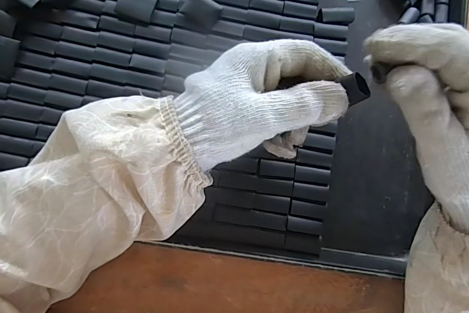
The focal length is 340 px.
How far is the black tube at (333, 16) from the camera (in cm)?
32.0
